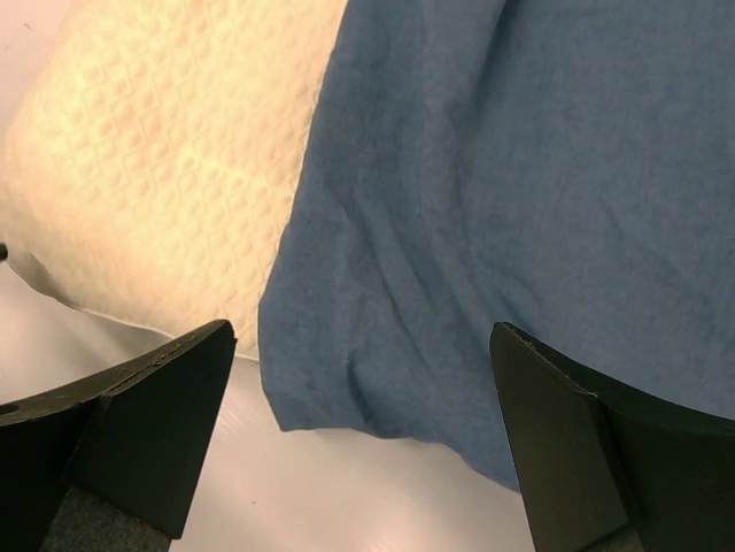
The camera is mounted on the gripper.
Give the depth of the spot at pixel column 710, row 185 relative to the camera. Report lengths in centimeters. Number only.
23.6
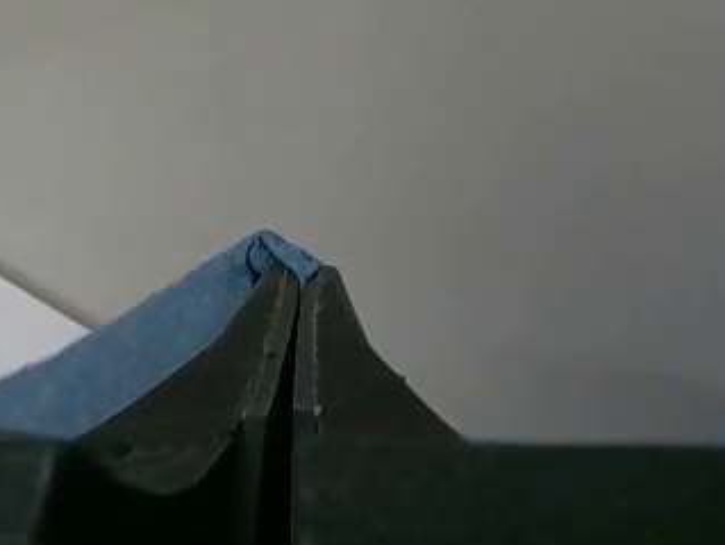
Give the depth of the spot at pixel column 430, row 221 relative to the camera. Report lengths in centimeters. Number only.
43.6
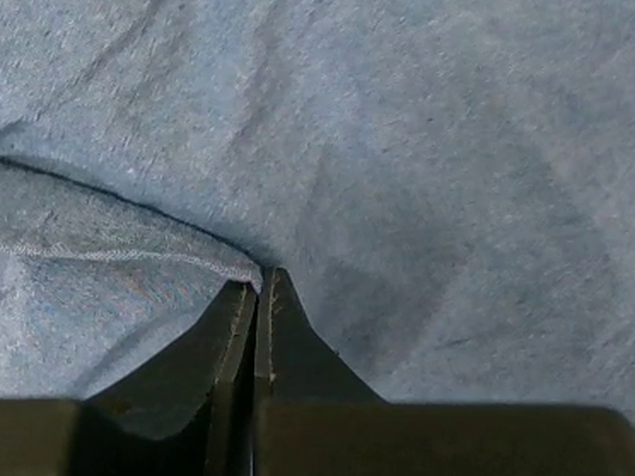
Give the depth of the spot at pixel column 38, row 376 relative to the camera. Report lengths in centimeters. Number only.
16.7
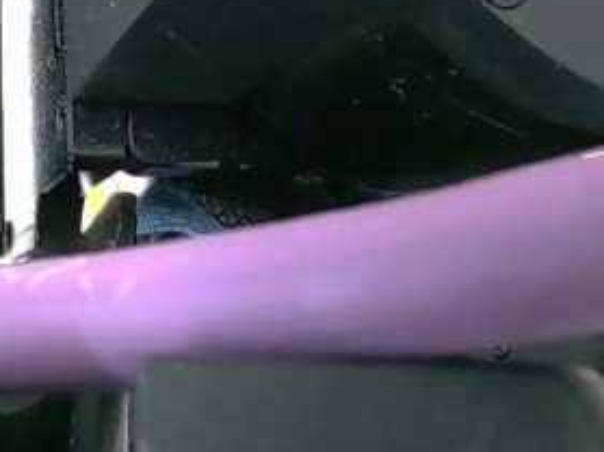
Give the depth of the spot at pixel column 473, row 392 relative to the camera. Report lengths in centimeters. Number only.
3.6
